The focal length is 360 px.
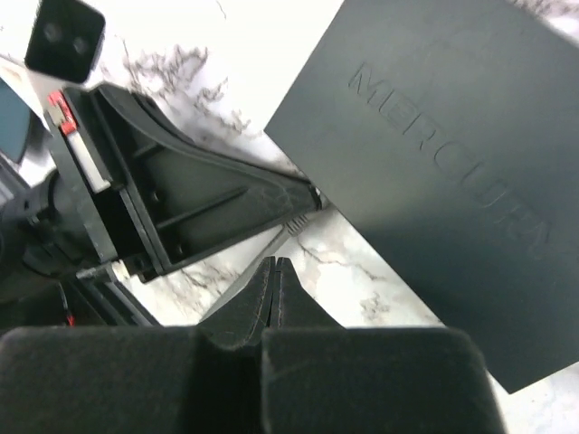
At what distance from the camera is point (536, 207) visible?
0.118 m

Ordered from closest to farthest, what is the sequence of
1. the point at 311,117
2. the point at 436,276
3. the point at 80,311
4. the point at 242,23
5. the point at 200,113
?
the point at 436,276 < the point at 311,117 < the point at 242,23 < the point at 200,113 < the point at 80,311

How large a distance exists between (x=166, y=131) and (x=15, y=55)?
0.079m

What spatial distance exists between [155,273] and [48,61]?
121mm

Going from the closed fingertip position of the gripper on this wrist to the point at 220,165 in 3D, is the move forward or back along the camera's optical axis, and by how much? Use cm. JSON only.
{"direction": "forward", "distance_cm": 2.6}

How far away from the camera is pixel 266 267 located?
0.129 meters

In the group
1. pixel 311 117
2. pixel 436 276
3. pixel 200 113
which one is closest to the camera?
pixel 436 276

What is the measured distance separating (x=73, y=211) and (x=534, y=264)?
0.662ft

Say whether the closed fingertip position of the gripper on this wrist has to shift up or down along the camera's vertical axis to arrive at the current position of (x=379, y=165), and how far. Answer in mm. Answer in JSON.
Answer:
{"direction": "up", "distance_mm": 42}

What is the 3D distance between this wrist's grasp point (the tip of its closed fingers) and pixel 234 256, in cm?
10.1

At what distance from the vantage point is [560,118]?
11.1 centimetres

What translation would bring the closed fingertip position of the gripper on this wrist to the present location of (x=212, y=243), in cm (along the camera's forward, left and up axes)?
(3.5, 3.5, 0.7)

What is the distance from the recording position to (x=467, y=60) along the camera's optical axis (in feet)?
0.403

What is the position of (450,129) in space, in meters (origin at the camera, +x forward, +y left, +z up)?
(0.130, -0.058, 0.033)

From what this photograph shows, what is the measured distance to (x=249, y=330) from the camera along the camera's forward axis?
0.075 metres

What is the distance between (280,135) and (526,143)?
0.102 m

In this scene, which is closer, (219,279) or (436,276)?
(436,276)

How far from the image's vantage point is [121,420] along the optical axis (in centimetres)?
2.9

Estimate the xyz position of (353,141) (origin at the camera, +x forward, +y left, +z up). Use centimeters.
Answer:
(15.3, -2.6, 3.3)

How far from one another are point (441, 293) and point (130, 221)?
14.9 centimetres

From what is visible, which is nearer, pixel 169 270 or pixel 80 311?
pixel 169 270

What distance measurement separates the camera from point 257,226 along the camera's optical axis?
179 mm

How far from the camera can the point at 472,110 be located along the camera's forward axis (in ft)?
0.408

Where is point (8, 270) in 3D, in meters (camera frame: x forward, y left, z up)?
(0.189, 0.153, -0.028)

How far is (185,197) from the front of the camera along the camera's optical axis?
183 millimetres

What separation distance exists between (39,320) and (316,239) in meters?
0.332

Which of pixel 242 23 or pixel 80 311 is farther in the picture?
pixel 80 311
